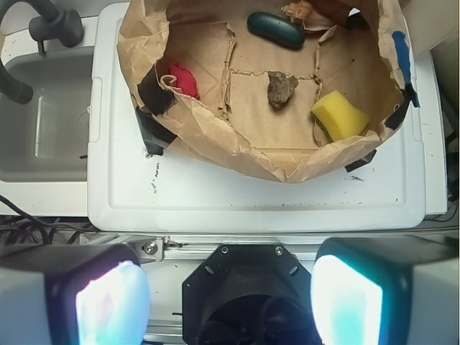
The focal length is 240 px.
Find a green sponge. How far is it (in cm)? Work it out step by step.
Pixel: (340, 115)
Endpoints: (324, 128), (353, 106)
Span in pixels = sqrt((353 - 324)**2 + (128 - 106)**2) = 36 px
Real span ~ 3.6 cm
Depth = focal length * real span / span in pixels = 240 * 3.6 / 36 = 24.0 cm
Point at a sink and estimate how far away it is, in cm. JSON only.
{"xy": [42, 122], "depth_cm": 37.2}
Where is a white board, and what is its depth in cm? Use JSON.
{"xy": [251, 202], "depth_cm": 27.5}
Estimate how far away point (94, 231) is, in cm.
28.5
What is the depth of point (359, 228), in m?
0.27
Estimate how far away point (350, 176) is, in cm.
27.2
